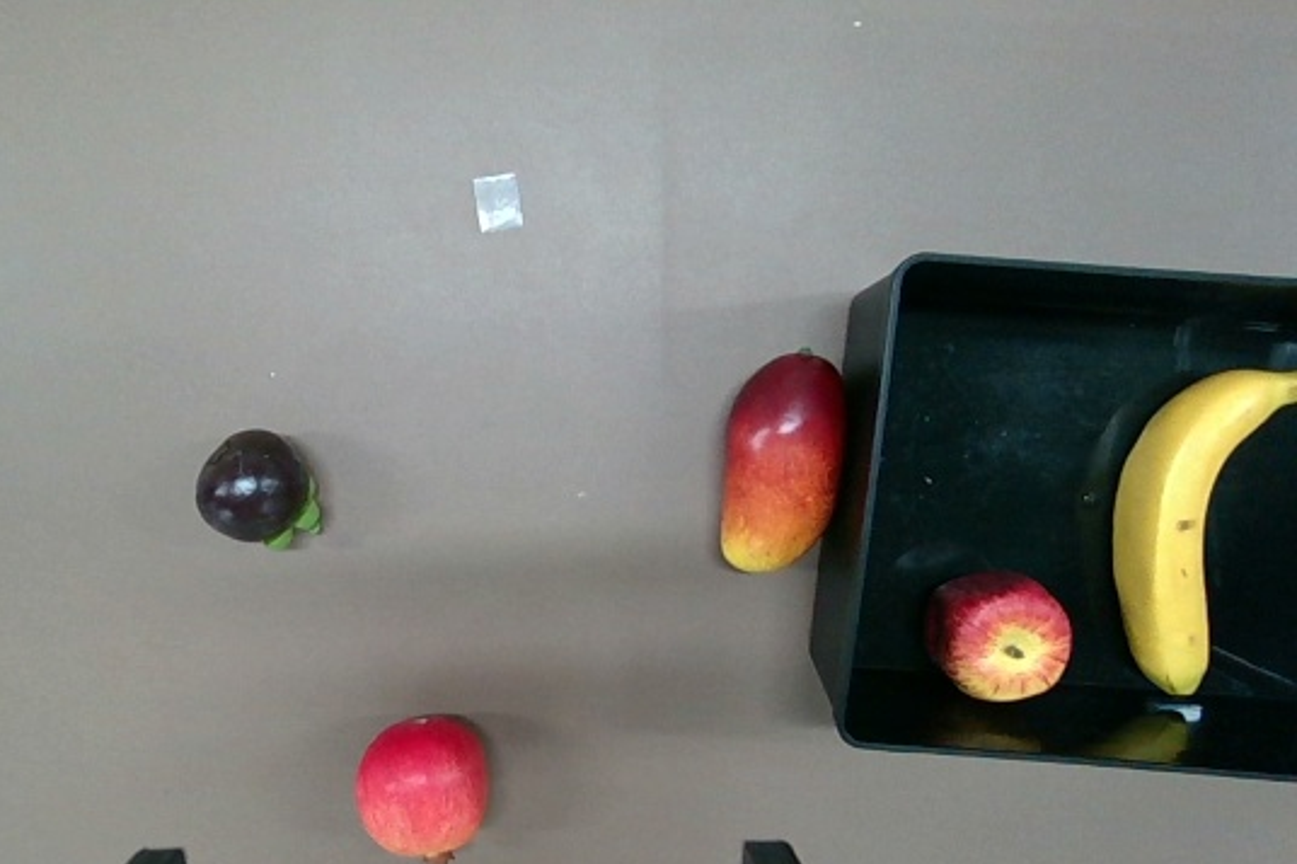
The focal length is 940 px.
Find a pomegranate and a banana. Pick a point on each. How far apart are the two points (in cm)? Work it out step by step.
Pomegranate: pixel (422, 780), depth ~ 52.1 cm
Banana: pixel (1191, 434), depth ~ 49.8 cm
Gap in the image plane ~ 45.6 cm
Depth gap = 52.1 - 49.8 = 2.3 cm
Straight-line distance = sqrt(gap in the image plane**2 + depth gap**2) = sqrt(45.6**2 + 2.3**2) = 45.7 cm
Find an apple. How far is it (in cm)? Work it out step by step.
Location: (998, 632)
Opposite edges: (998, 569), (998, 700)
Span in pixels = 700 - 569 = 131 px
Actual span ~ 7.0 cm
Distance from the camera = focal length * actual span / span in pixels = 940 * 7.0 / 131 = 50.2 cm
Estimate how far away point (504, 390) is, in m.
0.541
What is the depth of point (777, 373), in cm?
49.5
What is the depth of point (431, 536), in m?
0.558
